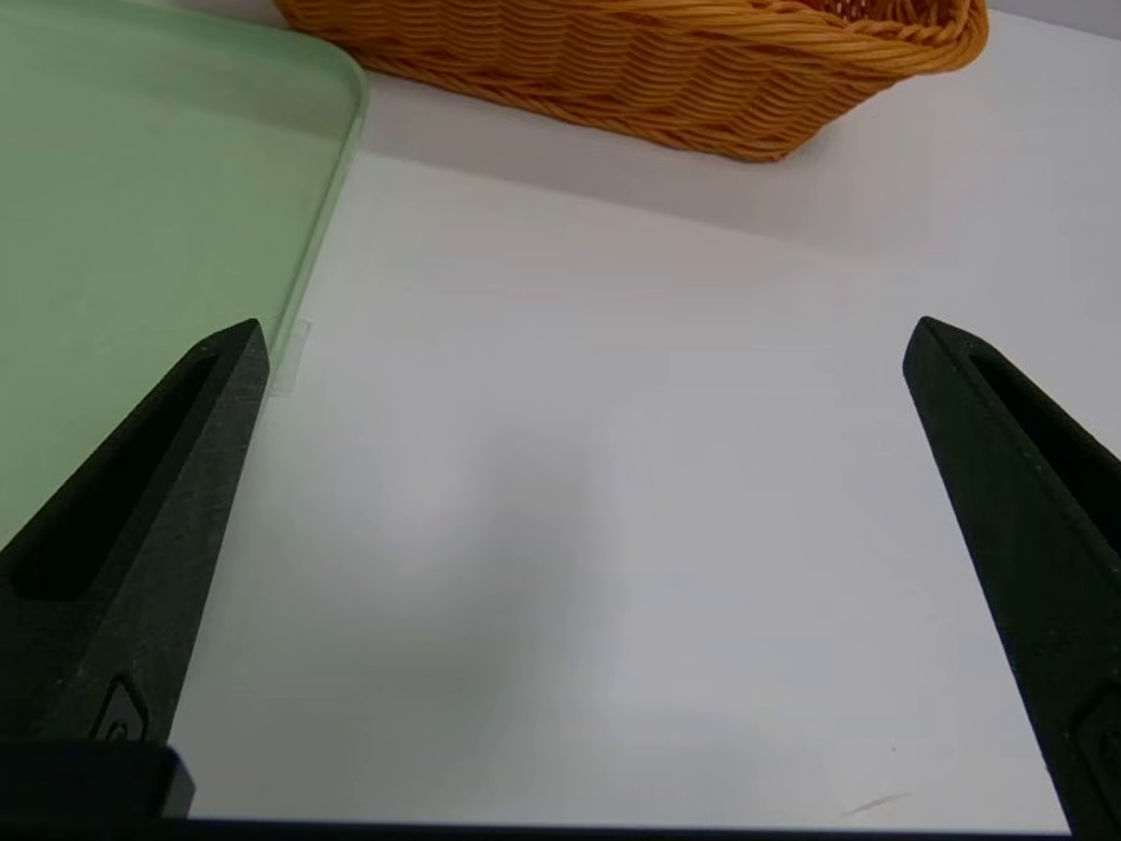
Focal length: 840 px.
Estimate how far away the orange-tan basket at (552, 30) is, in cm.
31.0
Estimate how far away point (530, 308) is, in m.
0.30
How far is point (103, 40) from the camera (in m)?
0.34
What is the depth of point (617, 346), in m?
0.30
